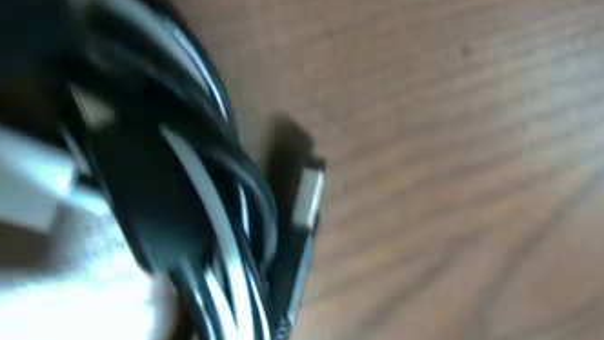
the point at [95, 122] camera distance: 3.5 inches
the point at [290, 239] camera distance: 4.8 inches
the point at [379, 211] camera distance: 5.8 inches
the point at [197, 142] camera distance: 3.9 inches
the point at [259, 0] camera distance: 4.2 inches
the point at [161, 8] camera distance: 3.8 inches
